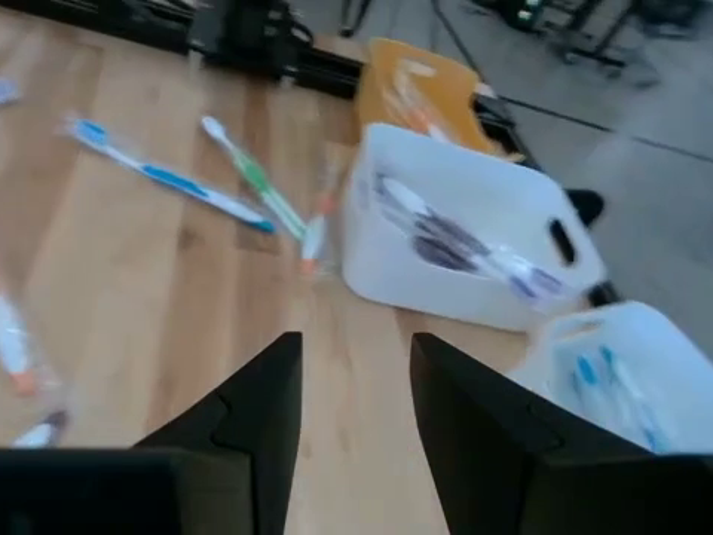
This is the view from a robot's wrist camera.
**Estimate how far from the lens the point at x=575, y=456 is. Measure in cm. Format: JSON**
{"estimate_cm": 6}

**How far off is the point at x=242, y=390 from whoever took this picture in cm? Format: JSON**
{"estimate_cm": 7}

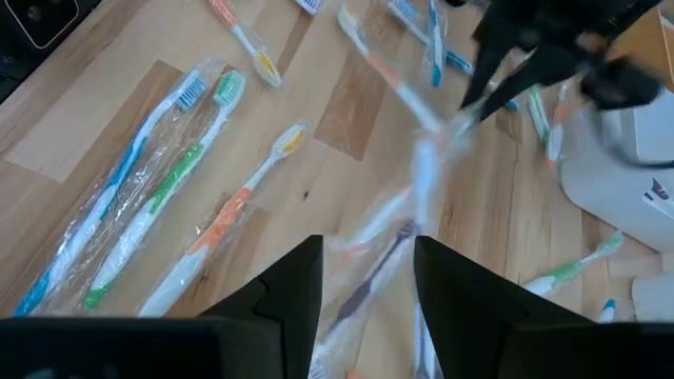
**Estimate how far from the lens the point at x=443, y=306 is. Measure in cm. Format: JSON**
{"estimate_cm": 8}

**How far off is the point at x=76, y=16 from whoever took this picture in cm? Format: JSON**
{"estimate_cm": 23}

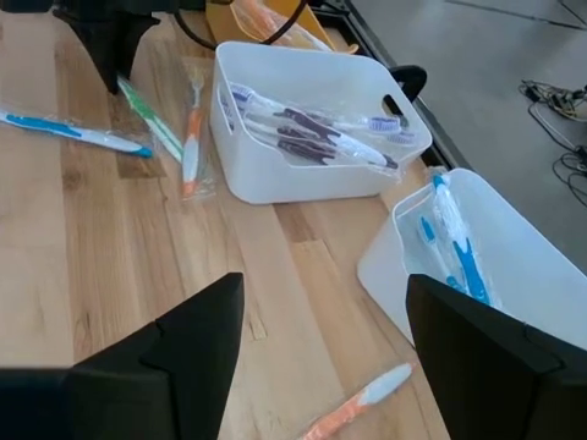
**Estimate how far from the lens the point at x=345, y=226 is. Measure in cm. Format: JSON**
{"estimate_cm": 40}

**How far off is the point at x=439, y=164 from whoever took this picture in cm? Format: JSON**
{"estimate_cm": 49}

